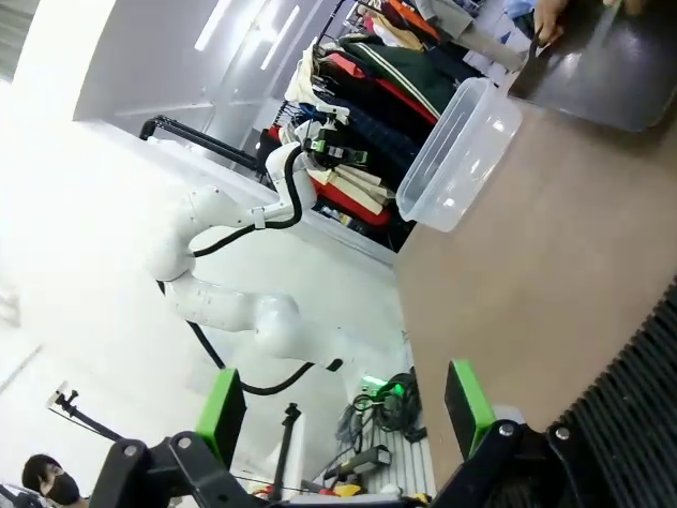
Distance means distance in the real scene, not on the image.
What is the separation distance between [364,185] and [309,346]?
125.1cm

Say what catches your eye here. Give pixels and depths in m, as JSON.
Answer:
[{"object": "black rack", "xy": [637, 371], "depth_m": 0.228}]

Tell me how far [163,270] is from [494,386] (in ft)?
2.536

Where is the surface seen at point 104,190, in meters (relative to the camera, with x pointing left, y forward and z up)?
(1.341, 1.916, 0.372)

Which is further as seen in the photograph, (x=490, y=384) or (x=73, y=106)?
(x=73, y=106)

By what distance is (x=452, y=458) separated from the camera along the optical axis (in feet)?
1.358

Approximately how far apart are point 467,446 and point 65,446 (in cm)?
281.3

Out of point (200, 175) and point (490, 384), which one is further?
point (200, 175)

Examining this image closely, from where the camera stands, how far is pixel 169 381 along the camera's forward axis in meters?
2.374

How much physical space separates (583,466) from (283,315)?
88.7 centimetres

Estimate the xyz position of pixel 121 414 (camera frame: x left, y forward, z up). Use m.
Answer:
(1.606, 2.368, -1.173)

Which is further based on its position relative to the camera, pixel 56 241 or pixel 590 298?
pixel 56 241

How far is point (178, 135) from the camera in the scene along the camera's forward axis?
2.170 meters

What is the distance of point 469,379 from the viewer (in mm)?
120

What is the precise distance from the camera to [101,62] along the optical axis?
173.1 cm

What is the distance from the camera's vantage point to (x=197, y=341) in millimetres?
2220

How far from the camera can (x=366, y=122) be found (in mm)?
1790

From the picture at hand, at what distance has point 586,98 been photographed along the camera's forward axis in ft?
1.343
